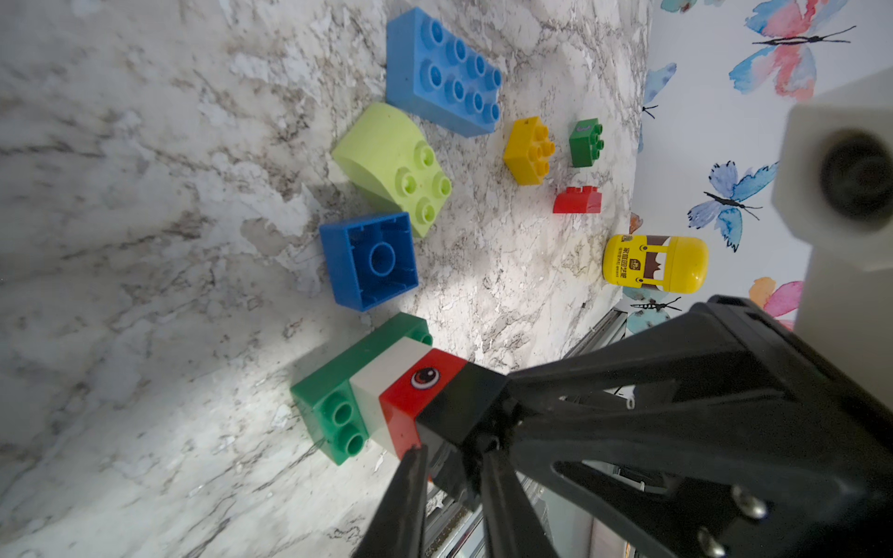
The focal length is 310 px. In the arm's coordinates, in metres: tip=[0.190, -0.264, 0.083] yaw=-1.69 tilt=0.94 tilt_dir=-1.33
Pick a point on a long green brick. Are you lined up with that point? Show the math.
Long green brick: at (333, 386)
Going straight down, the gripper lands at: (443, 457)
Gap right in the image ≈ -0.004 m
Gap up in the image ≈ 0.007 m
Image right, in the arm's axes = (cos(yaw), sin(yaw)) = (cos(-1.69), sin(-1.69)) = (-0.119, -0.993)
Image up, in the arm's axes = (-sin(yaw), cos(yaw)) = (0.993, -0.119)
Move = gap right · image right + gap up · image up = -0.004 · (-0.119, -0.993) + 0.007 · (0.993, -0.119) = (0.007, 0.003) m
Goal = tip + move = (0.190, -0.264) + (0.007, 0.003) = (0.197, -0.261) m
Length of the move = √(0.007² + 0.003²) = 0.008 m
Lined up (within 0.02 m)? 0.008 < 0.02, so yes
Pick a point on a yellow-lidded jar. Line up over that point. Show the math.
Yellow-lidded jar: at (655, 262)
Going straight down, the gripper lands at: (443, 457)
Gap right in the image ≈ 0.444 m
Gap up in the image ≈ 0.016 m
Image right, in the arm's axes = (cos(yaw), sin(yaw)) = (cos(-1.69), sin(-1.69)) = (-0.119, -0.993)
Image up, in the arm's axes = (-sin(yaw), cos(yaw)) = (0.993, -0.119)
Move = gap right · image right + gap up · image up = 0.444 · (-0.119, -0.993) + 0.016 · (0.993, -0.119) = (-0.037, -0.443) m
Goal = tip + move = (0.190, -0.264) + (-0.037, -0.443) = (0.153, -0.707) m
Length of the move = √((-0.037)² + (-0.443)²) = 0.445 m
Lined up before moving (within 0.02 m)? 0.445 ≥ 0.02, so no
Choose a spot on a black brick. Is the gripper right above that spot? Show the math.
Black brick: at (463, 391)
Going straight down, the gripper lands at: (443, 457)
Gap right in the image ≈ 0.018 m
Gap up in the image ≈ 0.011 m
Image right, in the arm's axes = (cos(yaw), sin(yaw)) = (cos(-1.69), sin(-1.69)) = (-0.119, -0.993)
Image up, in the arm's axes = (-sin(yaw), cos(yaw)) = (0.993, -0.119)
Move = gap right · image right + gap up · image up = 0.018 · (-0.119, -0.993) + 0.011 · (0.993, -0.119) = (0.009, -0.019) m
Goal = tip + move = (0.190, -0.264) + (0.009, -0.019) = (0.199, -0.283) m
Length of the move = √(0.009² + (-0.019)²) = 0.021 m
Lined up (within 0.02 m)? 0.021 ≥ 0.02, so no
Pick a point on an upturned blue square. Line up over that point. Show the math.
Upturned blue square: at (369, 261)
Going straight down, the gripper lands at: (443, 457)
Gap right in the image ≈ 0.012 m, ignoring height (the point only appears left of the landing spot because of the viewpoint)
Gap up in the image ≈ 0.053 m
Image right, in the arm's axes = (cos(yaw), sin(yaw)) = (cos(-1.69), sin(-1.69)) = (-0.119, -0.993)
Image up, in the arm's axes = (-sin(yaw), cos(yaw)) = (0.993, -0.119)
Move = gap right · image right + gap up · image up = 0.012 · (-0.119, -0.993) + 0.053 · (0.993, -0.119) = (0.051, -0.018) m
Goal = tip + move = (0.190, -0.264) + (0.051, -0.018) = (0.241, -0.282) m
Length of the move = √(0.051² + (-0.018)²) = 0.054 m
Lined up before moving (within 0.02 m)? 0.054 ≥ 0.02, so no
